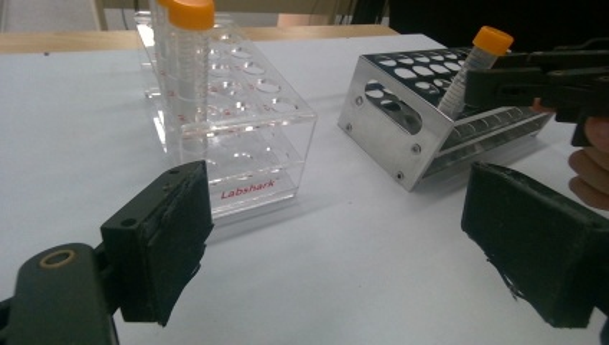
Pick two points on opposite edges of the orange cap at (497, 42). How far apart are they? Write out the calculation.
Actual size ≈ 2.0 cm
Edge pixels: (478, 33), (508, 48)
Size in the image = √((508 - 478)² + (48 - 33)²) = 34 px
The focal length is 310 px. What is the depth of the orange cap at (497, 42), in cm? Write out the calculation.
Depth = focal length · actual size / size in the image = 310 · 2.0 / 34 = 18.2 cm
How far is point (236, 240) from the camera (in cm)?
19.6
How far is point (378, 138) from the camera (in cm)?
27.4
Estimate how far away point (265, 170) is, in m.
0.199
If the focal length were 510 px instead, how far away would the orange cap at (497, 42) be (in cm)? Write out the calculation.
Depth = focal length · actual size / size in the image = 510 · 2.0 / 34 = 30.0 cm
